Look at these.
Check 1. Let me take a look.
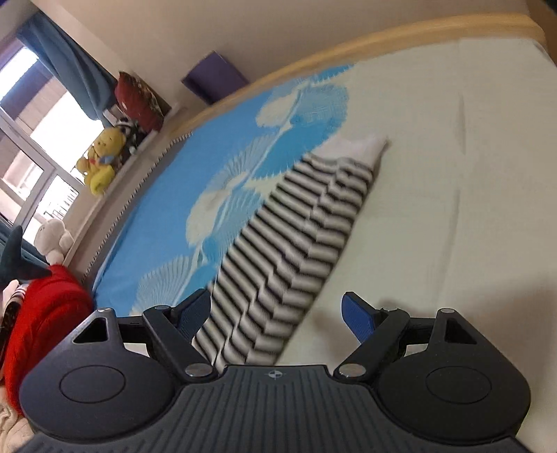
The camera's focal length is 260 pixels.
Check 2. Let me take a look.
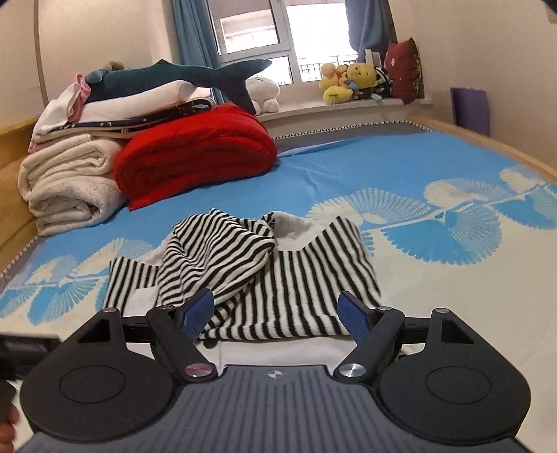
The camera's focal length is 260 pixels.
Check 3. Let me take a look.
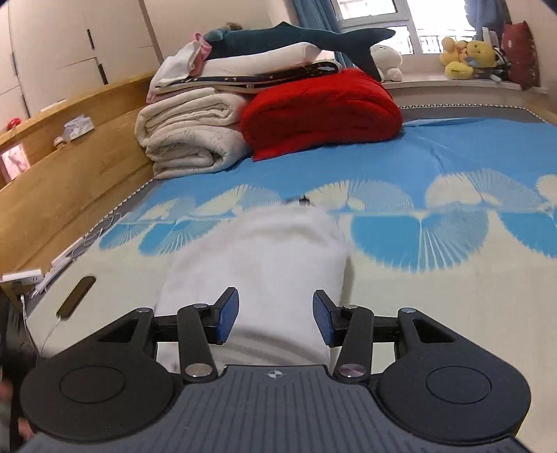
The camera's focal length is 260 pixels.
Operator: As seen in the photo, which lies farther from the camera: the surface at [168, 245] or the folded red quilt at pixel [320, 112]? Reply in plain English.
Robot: Measured from the camera, the farther of the surface at [168, 245] and the folded red quilt at pixel [320, 112] is the folded red quilt at pixel [320, 112].
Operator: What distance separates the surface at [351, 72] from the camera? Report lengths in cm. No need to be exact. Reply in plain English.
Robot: The surface at [351, 72] has a depth from the camera of 85 centimeters.
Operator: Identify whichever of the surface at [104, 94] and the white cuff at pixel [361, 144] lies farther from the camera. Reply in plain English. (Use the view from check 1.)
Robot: Ranking the surface at [104, 94] and the white cuff at pixel [361, 144] by depth, the farther comes out as the surface at [104, 94].
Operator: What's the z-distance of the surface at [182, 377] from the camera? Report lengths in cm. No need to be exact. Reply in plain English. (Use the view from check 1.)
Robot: The distance between the lens and the surface at [182, 377] is 5 centimeters.
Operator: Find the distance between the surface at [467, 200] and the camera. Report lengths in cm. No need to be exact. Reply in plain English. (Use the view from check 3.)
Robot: The distance between the lens and the surface at [467, 200] is 44 centimeters.
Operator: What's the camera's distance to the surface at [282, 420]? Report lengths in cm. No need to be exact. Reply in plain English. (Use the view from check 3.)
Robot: The distance between the lens and the surface at [282, 420] is 4 centimeters.
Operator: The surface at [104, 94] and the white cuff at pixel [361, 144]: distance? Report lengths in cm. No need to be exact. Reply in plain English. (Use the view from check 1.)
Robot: The straight-line distance between the surface at [104, 94] and the white cuff at pixel [361, 144] is 188 centimeters.
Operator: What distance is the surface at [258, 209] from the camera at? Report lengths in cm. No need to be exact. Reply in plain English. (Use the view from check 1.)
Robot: The depth at the surface at [258, 209] is 35 centimeters.
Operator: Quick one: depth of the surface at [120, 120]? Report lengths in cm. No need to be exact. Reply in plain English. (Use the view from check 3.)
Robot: The range from the camera to the surface at [120, 120] is 110 centimeters.
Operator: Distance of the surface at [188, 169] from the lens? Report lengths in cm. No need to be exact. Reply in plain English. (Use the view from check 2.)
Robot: The distance between the camera and the surface at [188, 169] comes out to 85 centimeters.
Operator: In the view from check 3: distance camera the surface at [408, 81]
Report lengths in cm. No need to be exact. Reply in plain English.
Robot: The depth of the surface at [408, 81] is 105 centimeters.
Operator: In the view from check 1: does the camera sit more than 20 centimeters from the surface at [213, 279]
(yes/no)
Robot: yes
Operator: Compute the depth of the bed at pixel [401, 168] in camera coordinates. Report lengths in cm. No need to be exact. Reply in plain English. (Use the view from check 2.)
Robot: The bed at pixel [401, 168] has a depth from the camera of 70 centimeters.
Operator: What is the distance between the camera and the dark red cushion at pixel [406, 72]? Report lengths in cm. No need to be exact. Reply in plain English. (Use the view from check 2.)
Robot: The depth at the dark red cushion at pixel [406, 72] is 112 centimeters.
